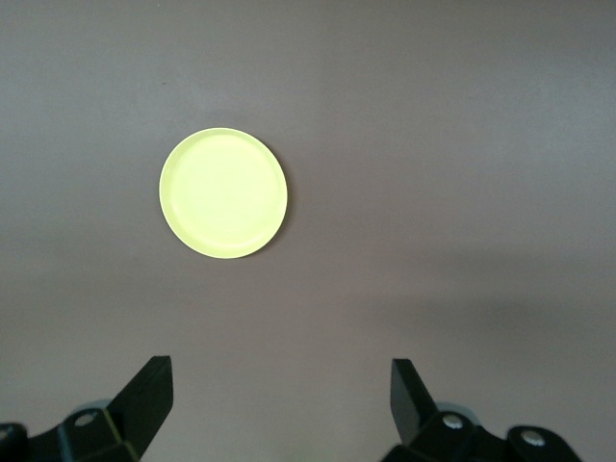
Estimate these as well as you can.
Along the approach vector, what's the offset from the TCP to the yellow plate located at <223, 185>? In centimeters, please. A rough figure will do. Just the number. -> 39
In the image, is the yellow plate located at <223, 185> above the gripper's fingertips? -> yes
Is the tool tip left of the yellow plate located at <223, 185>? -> no
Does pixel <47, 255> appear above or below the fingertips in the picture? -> above
